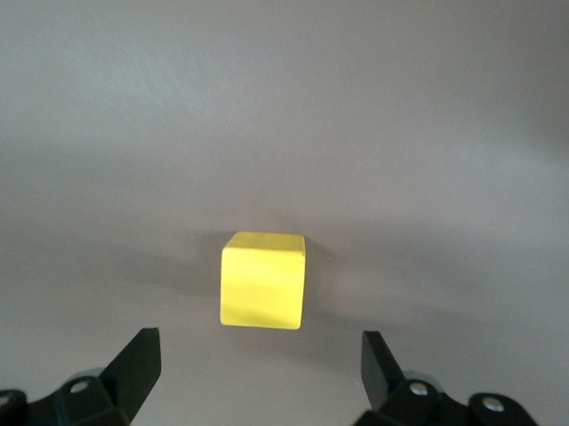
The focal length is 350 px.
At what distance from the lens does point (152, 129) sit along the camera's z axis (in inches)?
9.40

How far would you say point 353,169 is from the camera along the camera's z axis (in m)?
0.240

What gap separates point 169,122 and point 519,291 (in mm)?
280

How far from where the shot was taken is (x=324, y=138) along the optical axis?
237 millimetres

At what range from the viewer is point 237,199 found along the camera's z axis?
245 mm

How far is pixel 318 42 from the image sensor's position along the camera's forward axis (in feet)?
0.744

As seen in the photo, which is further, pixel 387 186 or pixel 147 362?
pixel 387 186

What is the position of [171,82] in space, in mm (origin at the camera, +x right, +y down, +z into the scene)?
(-79, -90, 233)

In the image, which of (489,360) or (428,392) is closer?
(428,392)

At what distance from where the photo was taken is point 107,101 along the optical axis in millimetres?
237

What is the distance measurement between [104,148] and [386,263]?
217 mm

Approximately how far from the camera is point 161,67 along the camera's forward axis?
0.761 ft

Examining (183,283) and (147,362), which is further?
(183,283)

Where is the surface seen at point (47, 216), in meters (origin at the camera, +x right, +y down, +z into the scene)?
(-0.176, 0.002, 0.251)

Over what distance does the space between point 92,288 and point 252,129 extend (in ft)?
0.561

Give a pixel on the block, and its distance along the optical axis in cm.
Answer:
[263,279], 20.6 cm

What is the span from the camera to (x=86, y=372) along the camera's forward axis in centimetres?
25.9

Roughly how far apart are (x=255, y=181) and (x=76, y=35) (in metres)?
0.155
